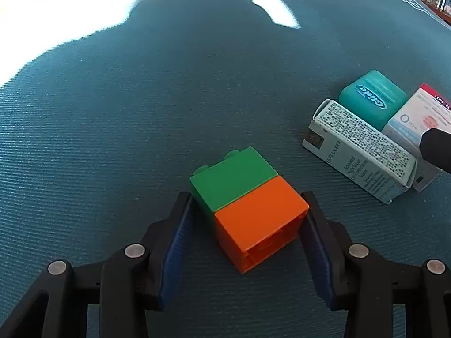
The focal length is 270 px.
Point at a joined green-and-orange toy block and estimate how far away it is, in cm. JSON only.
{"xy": [256, 213], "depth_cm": 9.4}
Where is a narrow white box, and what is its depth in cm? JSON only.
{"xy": [340, 138], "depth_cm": 13.2}
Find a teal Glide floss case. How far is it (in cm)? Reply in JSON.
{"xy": [374, 98], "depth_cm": 16.9}
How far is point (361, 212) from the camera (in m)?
0.130
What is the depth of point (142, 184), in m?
0.131
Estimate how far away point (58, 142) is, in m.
0.141
